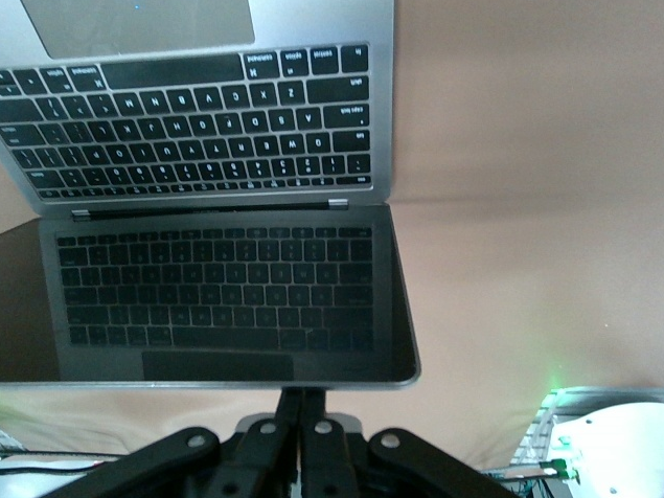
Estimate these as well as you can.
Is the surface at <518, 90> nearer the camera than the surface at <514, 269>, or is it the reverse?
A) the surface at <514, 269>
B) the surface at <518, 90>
B
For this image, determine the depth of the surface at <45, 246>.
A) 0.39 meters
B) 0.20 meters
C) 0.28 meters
C
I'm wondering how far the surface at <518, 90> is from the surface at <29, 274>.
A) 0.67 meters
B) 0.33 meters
B
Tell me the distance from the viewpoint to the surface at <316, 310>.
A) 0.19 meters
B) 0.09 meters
A
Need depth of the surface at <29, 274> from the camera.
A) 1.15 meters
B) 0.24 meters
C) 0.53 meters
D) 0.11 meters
B
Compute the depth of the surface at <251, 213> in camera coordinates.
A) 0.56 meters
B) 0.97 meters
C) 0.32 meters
C
